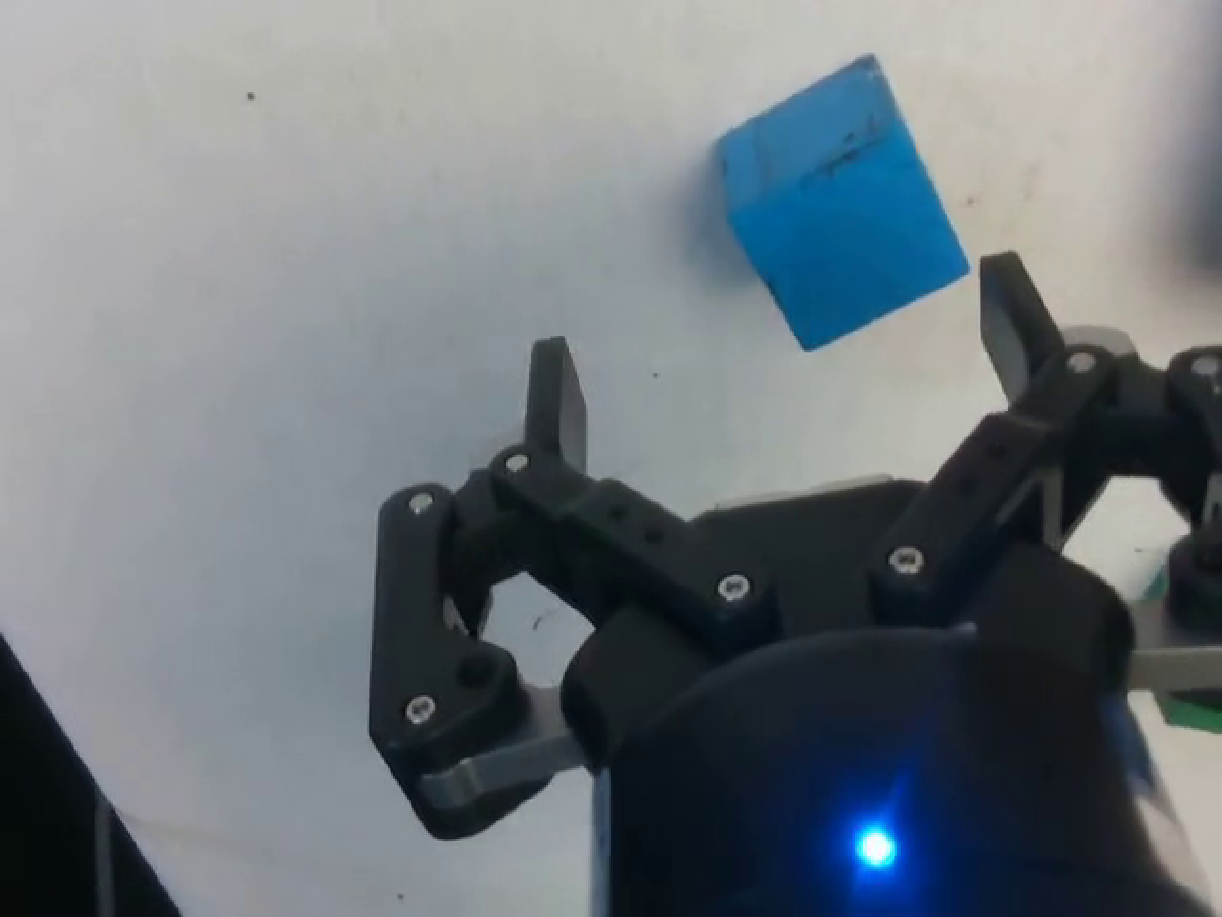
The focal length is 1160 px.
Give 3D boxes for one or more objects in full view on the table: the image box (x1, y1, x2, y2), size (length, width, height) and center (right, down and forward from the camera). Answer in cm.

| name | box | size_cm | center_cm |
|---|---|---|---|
| blue cube | [718, 57, 970, 350] | [5.0, 4.8, 5.1] | [6.3, -7.3, 32.5] |

